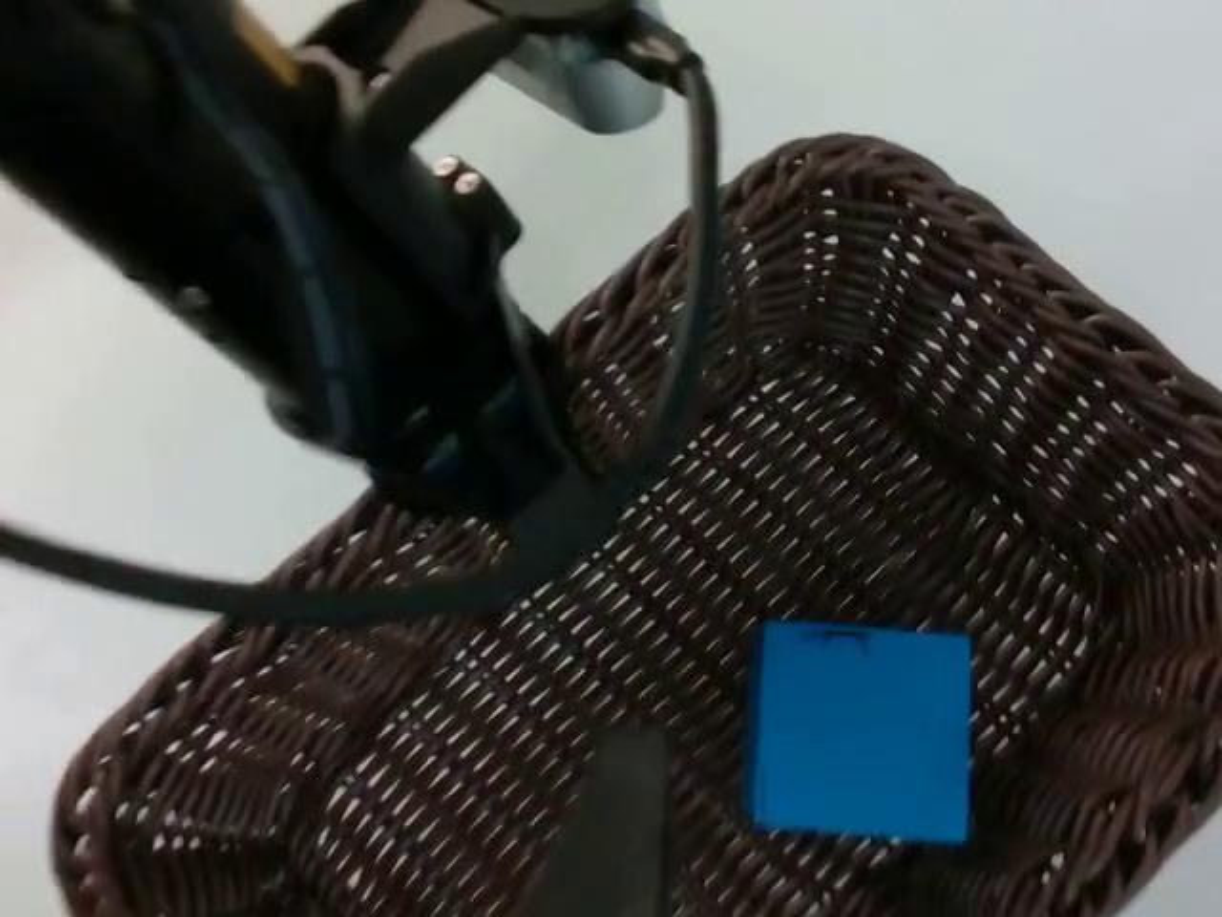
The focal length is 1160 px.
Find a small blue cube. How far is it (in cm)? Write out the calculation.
Location: (860, 746)
Edges: (750, 726), (968, 738)
Size in the image = sqrt((968 - 750)**2 + (738 - 726)**2) = 218 px
True size ~ 6.1 cm
Depth = focal length * true size / size in the image = 1160 * 6.1 / 218 = 32.5 cm
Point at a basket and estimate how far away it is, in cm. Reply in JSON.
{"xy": [940, 444], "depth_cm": 41.7}
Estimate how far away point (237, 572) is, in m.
0.429
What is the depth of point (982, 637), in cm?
38.7
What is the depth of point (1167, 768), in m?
0.289
